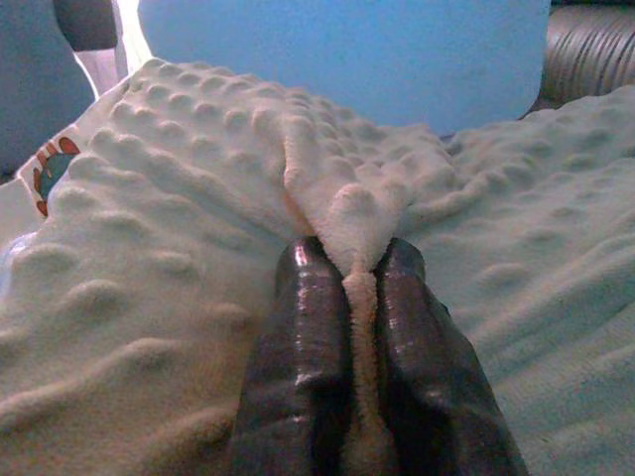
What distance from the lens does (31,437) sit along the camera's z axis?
62mm

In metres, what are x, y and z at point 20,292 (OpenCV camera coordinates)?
(-0.059, 0.011, 0.078)

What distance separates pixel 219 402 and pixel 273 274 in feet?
0.123

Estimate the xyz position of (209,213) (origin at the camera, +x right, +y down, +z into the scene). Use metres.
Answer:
(-0.032, -0.006, 0.115)

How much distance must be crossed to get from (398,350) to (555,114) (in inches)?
6.68

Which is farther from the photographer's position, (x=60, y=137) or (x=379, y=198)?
(x=60, y=137)

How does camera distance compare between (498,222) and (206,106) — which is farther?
(206,106)

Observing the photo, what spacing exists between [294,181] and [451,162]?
90 millimetres

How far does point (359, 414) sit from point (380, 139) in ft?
0.447

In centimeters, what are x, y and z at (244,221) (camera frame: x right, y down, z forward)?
(-2.2, -0.4, 11.4)

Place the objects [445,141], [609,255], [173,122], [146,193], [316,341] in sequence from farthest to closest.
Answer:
[445,141] → [173,122] → [146,193] → [609,255] → [316,341]

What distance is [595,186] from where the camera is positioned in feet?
0.436

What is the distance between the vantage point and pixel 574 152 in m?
0.160

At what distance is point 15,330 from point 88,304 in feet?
0.039

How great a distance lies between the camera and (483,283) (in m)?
0.101

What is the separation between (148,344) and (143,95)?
0.427ft

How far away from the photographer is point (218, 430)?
6.7cm

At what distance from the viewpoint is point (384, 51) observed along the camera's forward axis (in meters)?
0.348

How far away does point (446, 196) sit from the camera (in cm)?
13.2

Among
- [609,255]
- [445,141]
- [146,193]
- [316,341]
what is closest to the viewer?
[316,341]

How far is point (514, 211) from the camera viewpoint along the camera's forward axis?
5.05 inches

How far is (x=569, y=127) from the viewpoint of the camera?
17.0 centimetres

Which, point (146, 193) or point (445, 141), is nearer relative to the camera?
point (146, 193)
